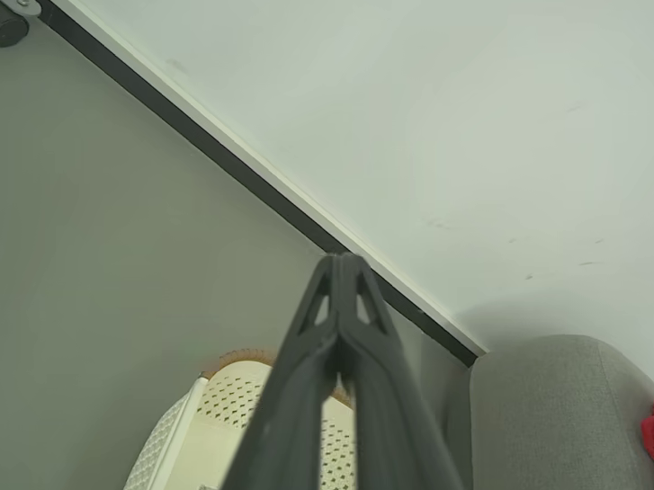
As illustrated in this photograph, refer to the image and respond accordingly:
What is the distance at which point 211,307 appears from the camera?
60.1cm

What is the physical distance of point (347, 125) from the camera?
648 millimetres

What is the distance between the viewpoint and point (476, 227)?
716 millimetres

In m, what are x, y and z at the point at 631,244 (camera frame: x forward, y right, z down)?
(0.677, 0.492, -0.002)

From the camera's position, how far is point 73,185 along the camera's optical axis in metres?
0.55

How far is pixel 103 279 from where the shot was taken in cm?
52.0

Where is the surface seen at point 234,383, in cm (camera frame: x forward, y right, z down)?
(47.6, -10.0, 15.2)

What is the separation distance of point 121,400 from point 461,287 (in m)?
0.58

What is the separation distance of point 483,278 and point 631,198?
10.27 inches

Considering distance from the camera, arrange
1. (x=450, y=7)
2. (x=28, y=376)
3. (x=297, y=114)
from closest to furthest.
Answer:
(x=28, y=376) → (x=450, y=7) → (x=297, y=114)

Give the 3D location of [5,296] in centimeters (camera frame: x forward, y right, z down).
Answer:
(44.3, -32.7, 5.2)

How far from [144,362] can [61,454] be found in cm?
12.2

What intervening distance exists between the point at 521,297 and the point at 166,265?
24.02 inches

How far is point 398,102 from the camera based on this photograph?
0.61m

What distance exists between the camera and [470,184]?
2.194ft

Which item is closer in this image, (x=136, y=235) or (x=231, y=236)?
(x=136, y=235)

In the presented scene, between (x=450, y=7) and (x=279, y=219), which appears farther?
(x=279, y=219)

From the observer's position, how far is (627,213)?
2.129 feet

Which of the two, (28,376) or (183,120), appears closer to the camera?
(28,376)

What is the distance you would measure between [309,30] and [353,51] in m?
0.06

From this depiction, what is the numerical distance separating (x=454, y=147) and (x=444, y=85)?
9.3cm

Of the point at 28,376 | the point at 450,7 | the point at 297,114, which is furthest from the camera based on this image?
the point at 297,114

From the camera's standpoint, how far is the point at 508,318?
827 mm
